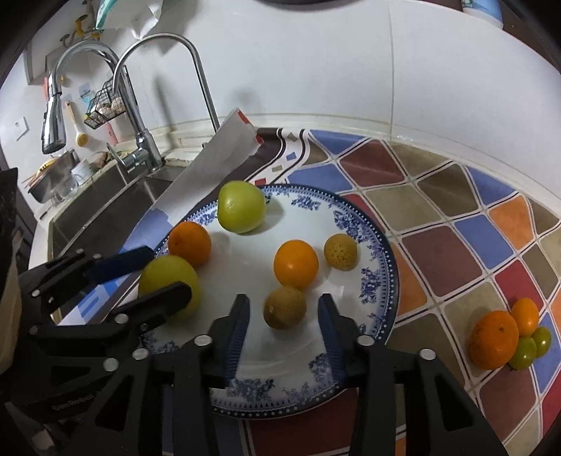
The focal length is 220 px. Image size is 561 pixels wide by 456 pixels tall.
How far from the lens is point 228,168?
0.30 metres

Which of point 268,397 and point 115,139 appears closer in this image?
point 268,397

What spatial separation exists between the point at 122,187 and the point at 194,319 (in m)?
0.50

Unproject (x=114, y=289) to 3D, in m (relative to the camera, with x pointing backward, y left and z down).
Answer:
(-0.199, 0.204, 0.058)

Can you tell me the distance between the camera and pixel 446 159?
0.635ft

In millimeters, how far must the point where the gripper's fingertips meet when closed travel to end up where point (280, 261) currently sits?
31

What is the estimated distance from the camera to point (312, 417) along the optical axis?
0.10 meters

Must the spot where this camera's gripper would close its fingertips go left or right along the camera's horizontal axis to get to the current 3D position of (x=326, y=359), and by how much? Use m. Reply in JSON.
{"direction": "right", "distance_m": 0.025}

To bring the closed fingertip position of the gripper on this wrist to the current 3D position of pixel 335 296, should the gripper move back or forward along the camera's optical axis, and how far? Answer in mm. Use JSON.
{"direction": "forward", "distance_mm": 19}

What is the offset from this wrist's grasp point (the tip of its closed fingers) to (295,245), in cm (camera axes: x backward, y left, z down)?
(-2.4, -0.7, -3.4)

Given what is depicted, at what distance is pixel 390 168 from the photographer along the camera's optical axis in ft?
0.79

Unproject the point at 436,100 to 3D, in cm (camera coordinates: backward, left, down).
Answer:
(-17.0, -18.4, -16.9)

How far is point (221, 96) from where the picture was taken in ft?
1.06

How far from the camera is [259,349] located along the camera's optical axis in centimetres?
13.0

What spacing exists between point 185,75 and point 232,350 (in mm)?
487

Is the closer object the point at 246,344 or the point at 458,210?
the point at 246,344

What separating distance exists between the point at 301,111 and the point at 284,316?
29.1cm

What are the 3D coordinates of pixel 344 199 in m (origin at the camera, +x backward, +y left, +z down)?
(-0.205, -0.060, -0.041)

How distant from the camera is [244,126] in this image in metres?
0.29

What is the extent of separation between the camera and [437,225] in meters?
0.18

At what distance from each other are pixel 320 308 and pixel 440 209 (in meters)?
0.20

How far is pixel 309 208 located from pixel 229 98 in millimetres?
280

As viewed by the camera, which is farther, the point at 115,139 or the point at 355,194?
the point at 115,139

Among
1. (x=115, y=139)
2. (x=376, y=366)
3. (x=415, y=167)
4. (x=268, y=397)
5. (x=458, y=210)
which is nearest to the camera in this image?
(x=376, y=366)

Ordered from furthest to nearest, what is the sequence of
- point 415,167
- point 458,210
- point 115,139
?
point 115,139 → point 415,167 → point 458,210

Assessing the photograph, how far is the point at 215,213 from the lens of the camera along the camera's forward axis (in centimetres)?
22.7

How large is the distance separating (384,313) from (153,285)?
15.9cm
